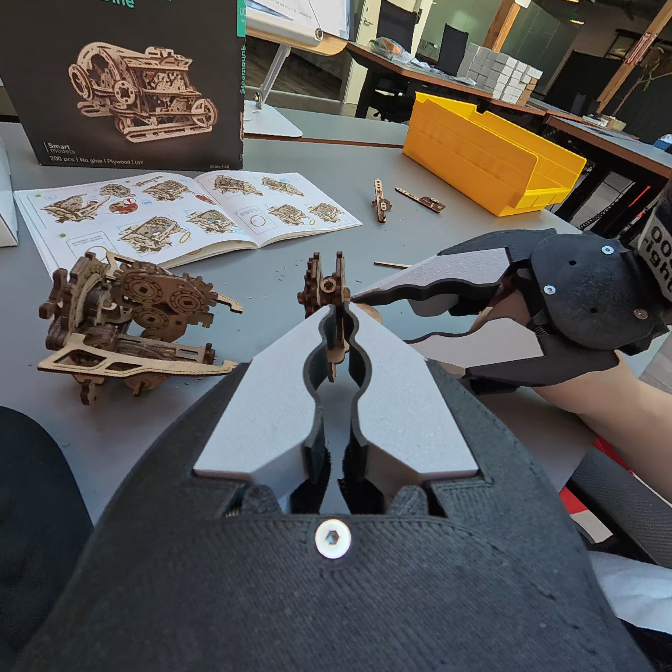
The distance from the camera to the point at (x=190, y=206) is 29 centimetres.
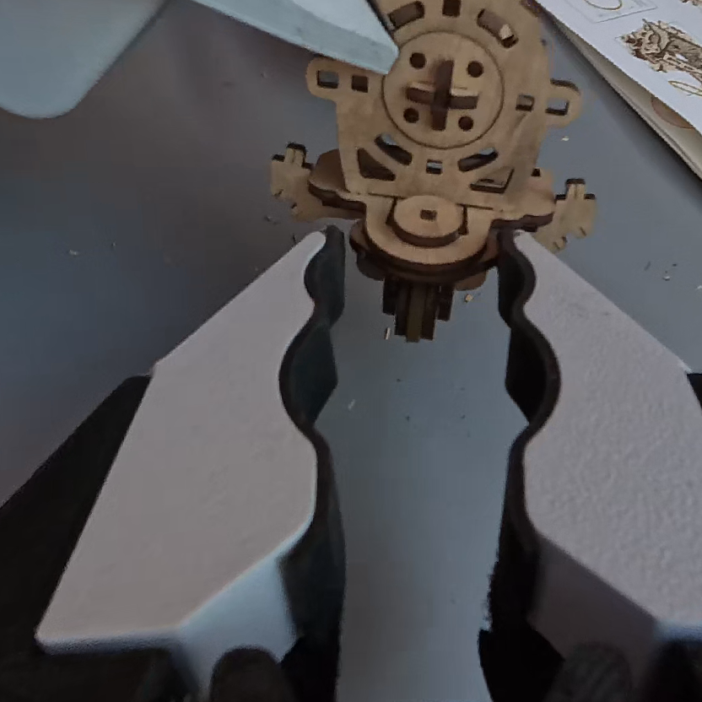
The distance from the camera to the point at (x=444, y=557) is 17 centimetres.
